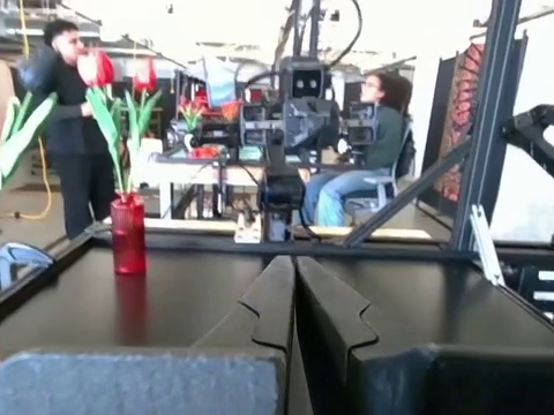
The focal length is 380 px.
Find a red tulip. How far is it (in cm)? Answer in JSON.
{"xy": [94, 62], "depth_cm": 49.1}
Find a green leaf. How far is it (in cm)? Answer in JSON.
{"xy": [7, 157], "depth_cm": 32.8}
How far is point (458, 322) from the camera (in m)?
0.50
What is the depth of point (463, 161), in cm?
68.2
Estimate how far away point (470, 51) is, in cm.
323.8
